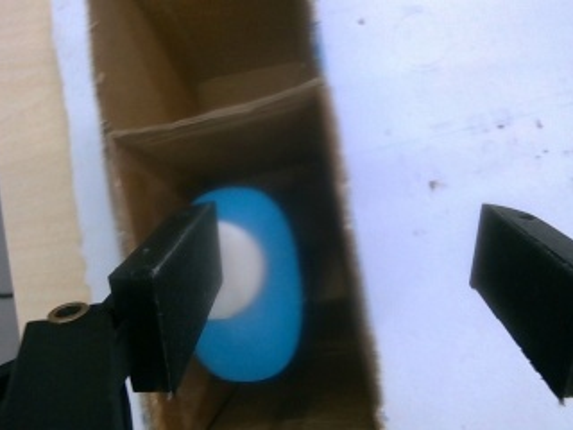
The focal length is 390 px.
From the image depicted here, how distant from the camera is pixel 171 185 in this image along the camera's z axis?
0.221 m

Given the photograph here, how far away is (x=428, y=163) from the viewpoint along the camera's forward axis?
0.316 m

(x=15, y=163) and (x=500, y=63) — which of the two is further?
(x=15, y=163)

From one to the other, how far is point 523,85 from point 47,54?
1.427 ft

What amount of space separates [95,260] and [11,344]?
952mm

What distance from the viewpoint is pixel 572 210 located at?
0.988 feet

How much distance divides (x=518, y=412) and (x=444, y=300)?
0.104 meters

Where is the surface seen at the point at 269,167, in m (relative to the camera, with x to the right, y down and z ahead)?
(-0.012, -0.035, 0.290)

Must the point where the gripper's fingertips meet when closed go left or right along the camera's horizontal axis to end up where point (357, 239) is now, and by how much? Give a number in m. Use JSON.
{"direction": "right", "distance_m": 0.042}

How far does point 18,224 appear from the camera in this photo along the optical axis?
37.2cm

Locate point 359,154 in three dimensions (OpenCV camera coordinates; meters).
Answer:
(0.061, -0.050, 0.323)

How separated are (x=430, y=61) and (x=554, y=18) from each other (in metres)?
0.111

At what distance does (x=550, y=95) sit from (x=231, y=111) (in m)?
0.288

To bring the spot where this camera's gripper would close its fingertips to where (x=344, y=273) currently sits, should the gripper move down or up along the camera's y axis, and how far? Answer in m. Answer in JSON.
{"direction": "down", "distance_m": 0.040}

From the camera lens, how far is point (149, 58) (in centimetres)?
23.3

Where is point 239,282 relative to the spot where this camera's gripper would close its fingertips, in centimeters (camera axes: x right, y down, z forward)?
(-3.2, 1.5, 1.7)

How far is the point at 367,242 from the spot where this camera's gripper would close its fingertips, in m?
0.210

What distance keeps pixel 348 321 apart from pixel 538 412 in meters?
0.165

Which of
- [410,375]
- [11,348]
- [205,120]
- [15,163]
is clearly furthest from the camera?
[11,348]

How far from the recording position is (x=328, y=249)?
31.5 cm

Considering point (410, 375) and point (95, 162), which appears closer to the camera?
point (410, 375)

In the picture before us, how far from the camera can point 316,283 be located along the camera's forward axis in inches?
12.38

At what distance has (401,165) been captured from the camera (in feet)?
1.046

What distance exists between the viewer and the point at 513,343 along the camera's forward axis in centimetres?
29.7

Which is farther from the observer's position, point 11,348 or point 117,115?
point 11,348

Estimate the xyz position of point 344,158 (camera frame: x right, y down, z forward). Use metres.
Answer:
(0.049, -0.047, 0.325)

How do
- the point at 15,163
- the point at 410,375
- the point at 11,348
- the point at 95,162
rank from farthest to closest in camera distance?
the point at 11,348
the point at 15,163
the point at 95,162
the point at 410,375
